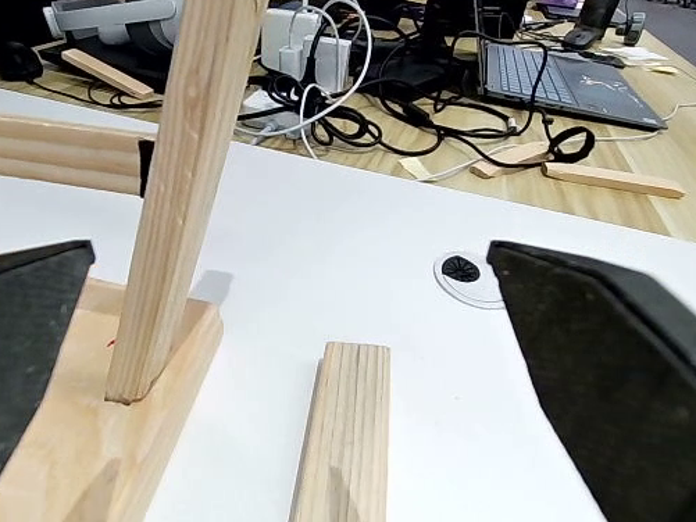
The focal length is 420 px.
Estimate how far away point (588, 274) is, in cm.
6.6
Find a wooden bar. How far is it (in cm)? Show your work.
Location: (343, 472)
Edge pixels: (308, 438), (388, 441)
Apparent span = sqrt((388 - 308)**2 + (441 - 438)**2) = 80 px
Physical span ~ 3.6 cm
Depth = focal length * physical span / apparent span = 420 * 3.6 / 80 = 18.9 cm
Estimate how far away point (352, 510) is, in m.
0.165
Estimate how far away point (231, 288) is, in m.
0.284
